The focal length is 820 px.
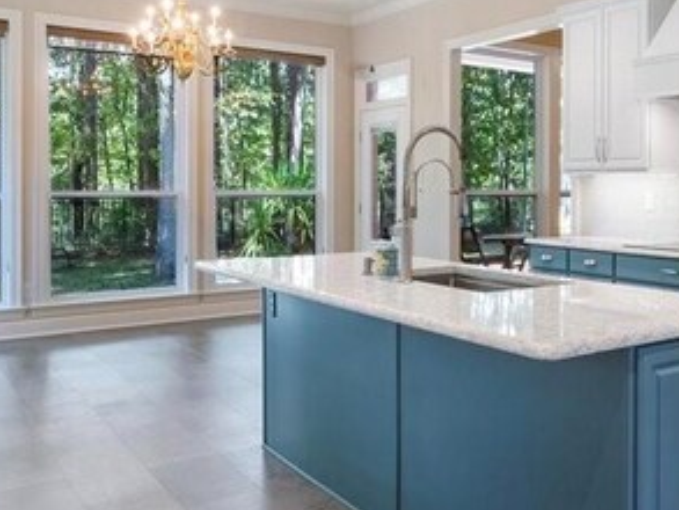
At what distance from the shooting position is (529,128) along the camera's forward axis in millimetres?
9309

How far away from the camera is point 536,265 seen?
5.13 metres

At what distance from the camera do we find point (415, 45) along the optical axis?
7283 mm

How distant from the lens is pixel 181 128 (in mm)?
7723

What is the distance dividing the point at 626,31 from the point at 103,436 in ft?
12.0

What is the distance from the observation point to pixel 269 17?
797cm

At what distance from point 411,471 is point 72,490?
1.61 metres

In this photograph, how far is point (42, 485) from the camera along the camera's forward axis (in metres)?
3.83

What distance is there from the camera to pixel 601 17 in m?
4.86

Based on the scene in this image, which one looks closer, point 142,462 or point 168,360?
point 142,462

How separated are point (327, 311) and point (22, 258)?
4473 millimetres

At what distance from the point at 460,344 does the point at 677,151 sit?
281cm

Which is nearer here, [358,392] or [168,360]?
[358,392]

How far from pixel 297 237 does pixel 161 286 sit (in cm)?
139

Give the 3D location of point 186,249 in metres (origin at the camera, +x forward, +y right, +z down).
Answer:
(7.82, -1.34, -0.07)

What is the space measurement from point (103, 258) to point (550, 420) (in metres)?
5.97

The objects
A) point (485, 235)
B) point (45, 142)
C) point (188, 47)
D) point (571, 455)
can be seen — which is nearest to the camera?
point (571, 455)

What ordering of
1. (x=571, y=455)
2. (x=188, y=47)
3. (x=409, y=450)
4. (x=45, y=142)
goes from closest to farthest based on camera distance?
(x=571, y=455) < (x=409, y=450) < (x=188, y=47) < (x=45, y=142)

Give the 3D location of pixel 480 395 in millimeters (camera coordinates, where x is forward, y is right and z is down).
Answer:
(2495, 440, 430)

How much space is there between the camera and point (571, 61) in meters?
5.10

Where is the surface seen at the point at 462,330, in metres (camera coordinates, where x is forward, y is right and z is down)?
(2.10, 0.32, 0.19)

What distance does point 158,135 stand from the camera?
25.4 feet
